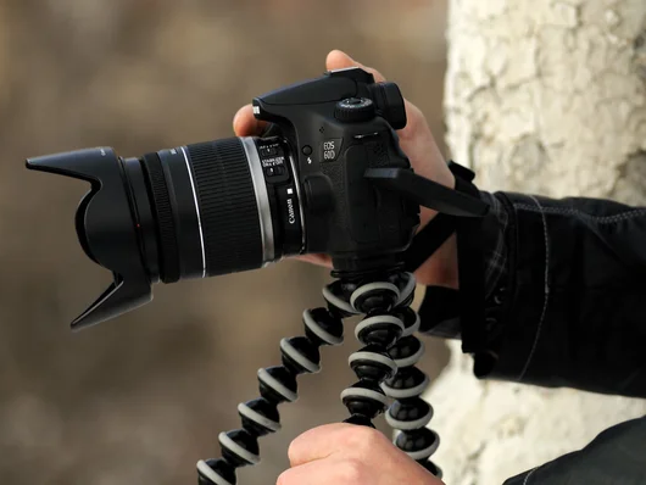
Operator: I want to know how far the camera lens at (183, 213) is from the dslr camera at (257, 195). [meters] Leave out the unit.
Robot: 0.04
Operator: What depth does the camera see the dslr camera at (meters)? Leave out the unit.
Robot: 0.79
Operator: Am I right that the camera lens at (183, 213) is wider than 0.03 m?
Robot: Yes.
